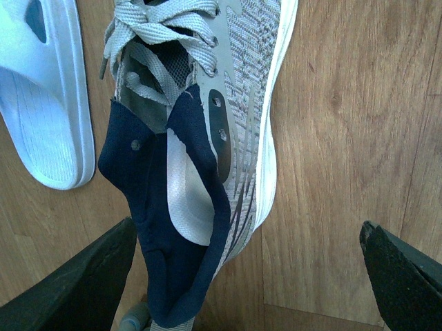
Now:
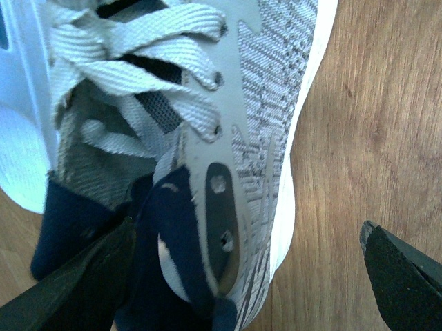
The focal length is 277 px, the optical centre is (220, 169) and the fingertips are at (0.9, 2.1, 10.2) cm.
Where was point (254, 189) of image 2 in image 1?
[240, 117]
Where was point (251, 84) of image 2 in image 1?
[235, 48]
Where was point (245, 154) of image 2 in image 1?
[233, 92]
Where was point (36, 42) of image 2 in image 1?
[67, 38]
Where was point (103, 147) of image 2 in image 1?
[138, 92]
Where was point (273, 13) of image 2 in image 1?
[249, 3]
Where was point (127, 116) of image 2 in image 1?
[154, 72]
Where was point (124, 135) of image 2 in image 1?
[150, 88]
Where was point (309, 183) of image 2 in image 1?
[286, 144]
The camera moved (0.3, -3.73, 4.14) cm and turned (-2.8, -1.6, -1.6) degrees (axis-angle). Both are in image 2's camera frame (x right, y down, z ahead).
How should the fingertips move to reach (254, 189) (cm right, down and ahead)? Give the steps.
Match in image 1: (240, 117)
Lens distortion: small
Without the rotation = (240, 117) rotated by (2.8, 1.6, 1.6) degrees = (250, 103)
Parallax in y = 103 − 189 = -86 px
Pixels from centre = 103 − 169 = -66 px
Depth = (focal length × move down − pixels from centre × move ahead) / parallax = (277 × (-3.73) − (-66) × 4.14) / (-86) = (-1033.21 − (-273.24)) / (-86) = -759.97 / (-86) = 8.8 cm
Right of the camera = (x − centre x) × depth / focal length = (254 − 220) × 8.8 / 277 = 1.1 cm
Down from the camera = (y − centre y) × depth / focal length = (189 − 169) × 8.8 / 277 = 0.6 cm
Offset = (right, down, depth) − fingertips = (1.1, 0.6, 8.8) − (0.9, 2.1, 10.2) = (0.2, -1.5, -1.4) cm
Is that point where the fingertips would close? no
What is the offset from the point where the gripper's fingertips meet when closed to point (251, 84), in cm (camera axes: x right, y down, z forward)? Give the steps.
Match in image 1: (235, 48)
Lens distortion: small
Without the rotation = (235, 48) rotated by (2.8, 1.6, 1.6) degrees = (247, 32)
Parallax in y = 32 − 84 = -52 px
Pixels from centre = 32 − 169 = -137 px
Depth = (focal length × move down − pixels from centre × move ahead) / parallax = (277 × (-3.73) − (-137) × 4.14) / (-52) = (-1033.21 − (-567.18)) / (-52) = -466.03 / (-52) = 9.0 cm
Right of the camera = (x − centre x) × depth / focal length = (251 − 220) × 9.0 / 277 = 1.0 cm
Down from the camera = (y − centre y) × depth / focal length = (84 − 169) × 9.0 / 277 = -2.8 cm
Offset = (right, down, depth) − fingertips = (1.0, -2.8, 9.0) − (0.9, 2.1, 10.2) = (0.1, -4.9, -1.2) cm
Is that point where the fingertips would close? no
